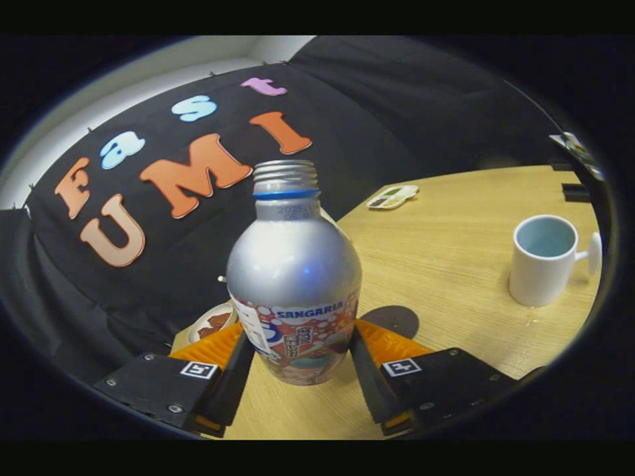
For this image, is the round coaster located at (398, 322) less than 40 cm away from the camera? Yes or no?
yes
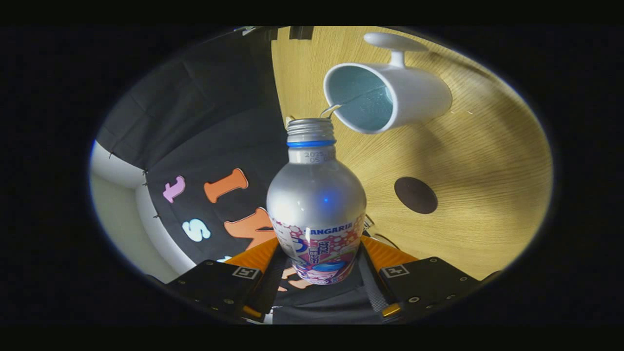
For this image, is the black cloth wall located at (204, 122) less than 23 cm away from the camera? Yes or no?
no
